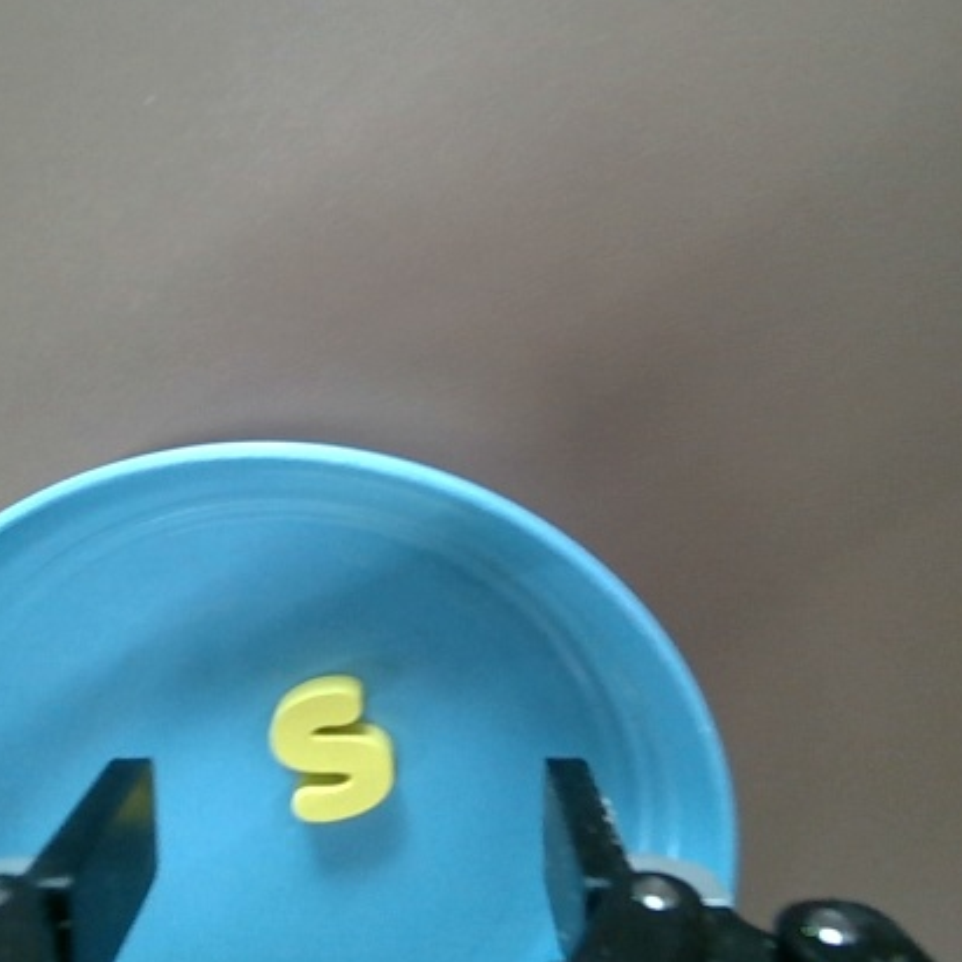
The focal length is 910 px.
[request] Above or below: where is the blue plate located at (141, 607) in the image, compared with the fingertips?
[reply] In the image, the blue plate located at (141, 607) is above the fingertips.
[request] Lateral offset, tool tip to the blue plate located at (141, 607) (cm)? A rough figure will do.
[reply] I need to move sideways to line up with the blue plate located at (141, 607), and the move is 5 cm left.
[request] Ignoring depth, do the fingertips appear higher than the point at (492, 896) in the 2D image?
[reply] Yes.
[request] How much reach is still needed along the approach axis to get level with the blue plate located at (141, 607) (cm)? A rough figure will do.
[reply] Ignoring sideways offset, the blue plate located at (141, 607) is ahead of the fingertips along the gripper's axis by 3 cm.
